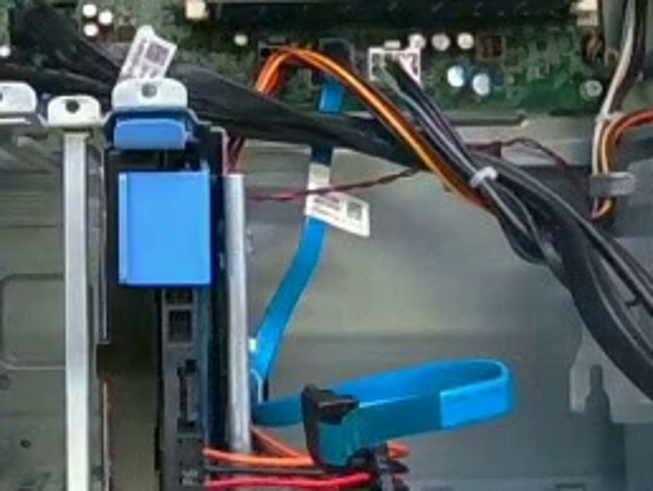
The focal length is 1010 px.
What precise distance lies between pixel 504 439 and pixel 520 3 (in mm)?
166

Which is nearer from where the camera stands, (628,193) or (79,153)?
(79,153)

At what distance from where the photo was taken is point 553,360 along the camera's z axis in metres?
0.41

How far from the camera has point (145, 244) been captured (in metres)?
0.23

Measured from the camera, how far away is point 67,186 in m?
0.23

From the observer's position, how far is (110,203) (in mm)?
232

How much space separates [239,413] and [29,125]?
0.09m

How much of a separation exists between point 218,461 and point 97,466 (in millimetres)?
29

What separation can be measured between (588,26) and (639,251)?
9.7 cm

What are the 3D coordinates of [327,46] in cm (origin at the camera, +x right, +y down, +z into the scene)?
(0.0, -7.0, 35.4)

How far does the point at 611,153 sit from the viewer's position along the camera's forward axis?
0.37 m

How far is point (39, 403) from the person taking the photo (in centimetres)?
37.6

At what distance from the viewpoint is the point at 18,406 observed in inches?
14.75

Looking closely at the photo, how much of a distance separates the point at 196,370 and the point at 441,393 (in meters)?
0.06

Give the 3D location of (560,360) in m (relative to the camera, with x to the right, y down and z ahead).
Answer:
(0.089, 0.044, 0.409)

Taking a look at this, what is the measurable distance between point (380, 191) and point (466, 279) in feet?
0.16

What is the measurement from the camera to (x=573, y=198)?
1.293ft

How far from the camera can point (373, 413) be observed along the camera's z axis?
0.655 ft

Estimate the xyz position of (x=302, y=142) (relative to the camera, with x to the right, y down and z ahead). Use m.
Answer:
(-0.008, -0.033, 0.325)
